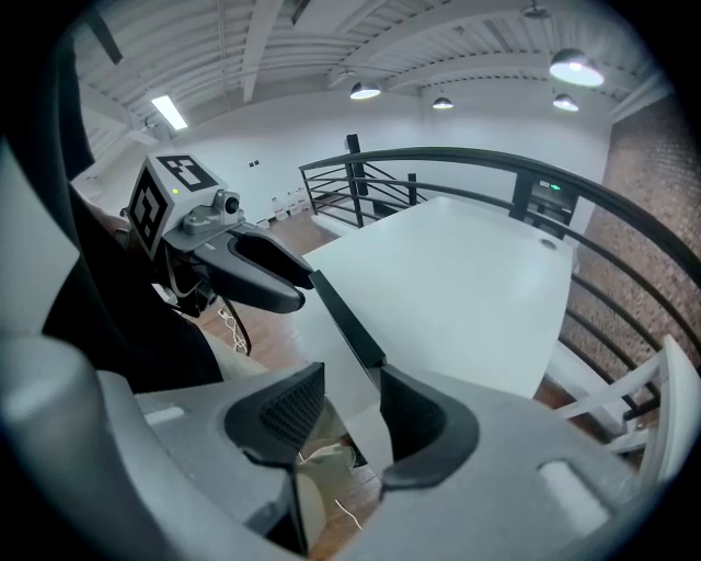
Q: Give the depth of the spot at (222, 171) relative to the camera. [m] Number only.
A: 2.405
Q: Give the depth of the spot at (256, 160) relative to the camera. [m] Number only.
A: 2.643
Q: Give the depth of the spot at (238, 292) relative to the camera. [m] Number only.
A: 0.111
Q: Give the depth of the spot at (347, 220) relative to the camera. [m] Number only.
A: 2.087
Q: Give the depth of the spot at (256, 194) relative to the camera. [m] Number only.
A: 2.984
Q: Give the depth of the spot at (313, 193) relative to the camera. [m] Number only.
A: 3.097
